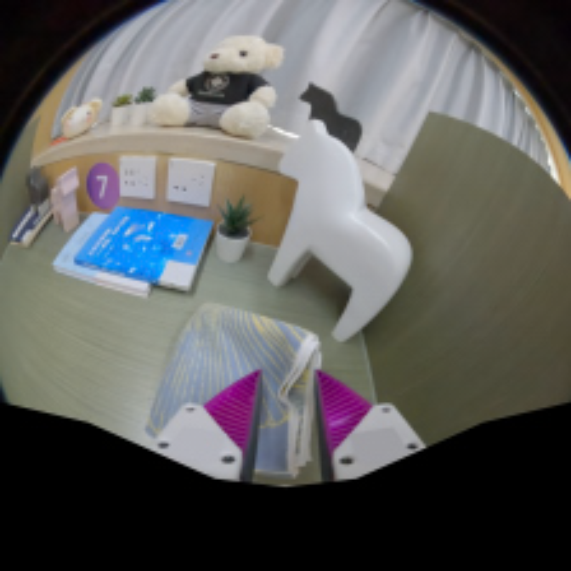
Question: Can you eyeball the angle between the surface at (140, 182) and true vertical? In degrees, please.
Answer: 1 deg

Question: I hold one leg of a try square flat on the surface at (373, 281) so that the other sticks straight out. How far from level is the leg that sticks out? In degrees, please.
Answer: 2 deg

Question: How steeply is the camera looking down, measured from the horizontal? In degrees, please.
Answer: 44 deg

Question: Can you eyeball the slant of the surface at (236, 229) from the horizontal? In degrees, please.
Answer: 75 deg

